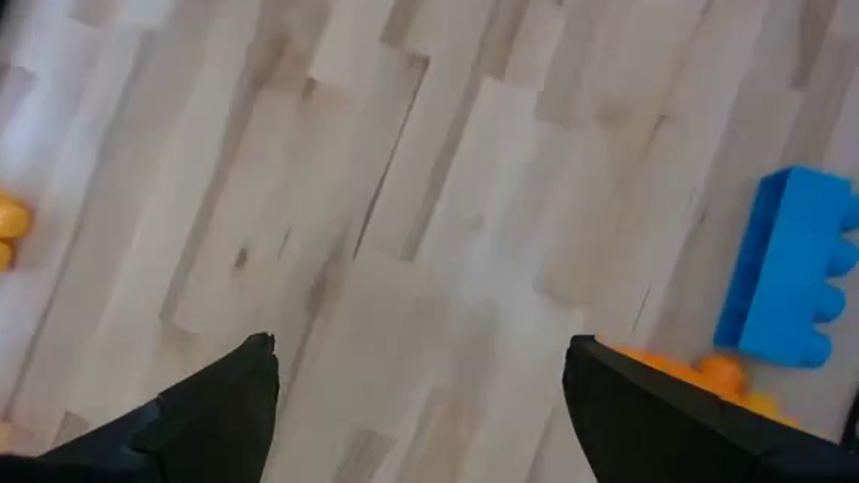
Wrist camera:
What is the remaining forward travel for the fingers to reach the blue block at (x=784, y=299) (cm)? Answer: Roughly 19.7 cm.
In order to align with the blue block at (x=784, y=299), should the arm translate left or right? Answer: Right.
